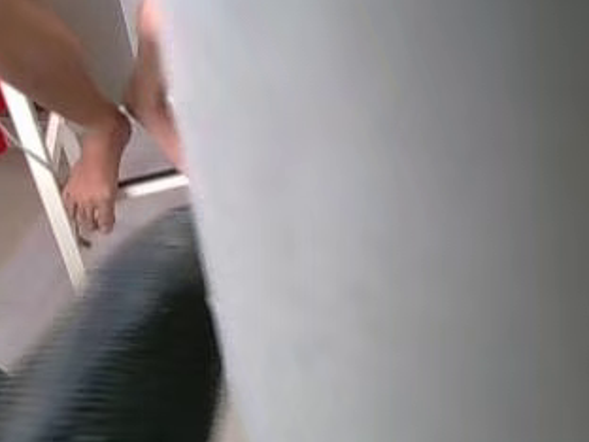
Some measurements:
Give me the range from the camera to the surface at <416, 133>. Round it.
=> ~5 centimeters
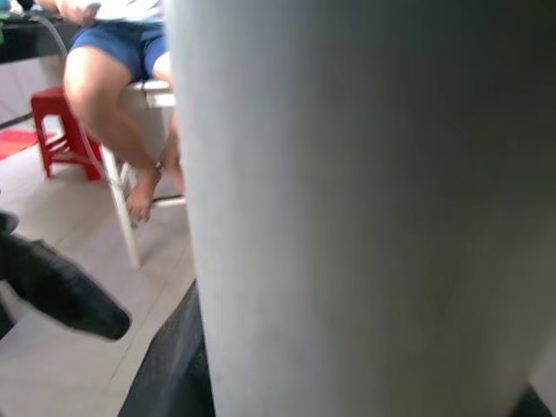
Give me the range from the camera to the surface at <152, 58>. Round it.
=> ~88 centimeters
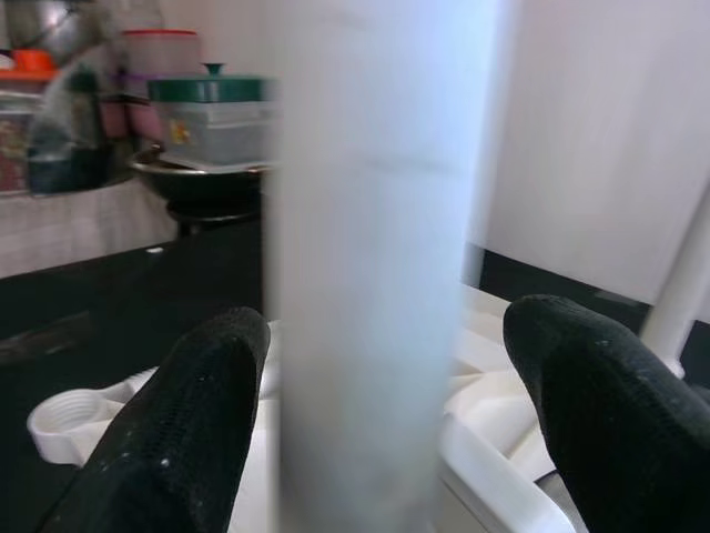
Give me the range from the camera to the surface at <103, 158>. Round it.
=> ~88 centimeters
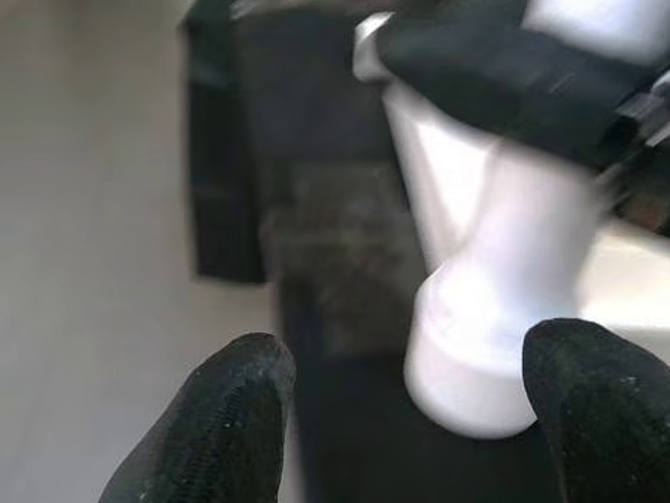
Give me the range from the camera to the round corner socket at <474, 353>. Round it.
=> ~19 centimeters
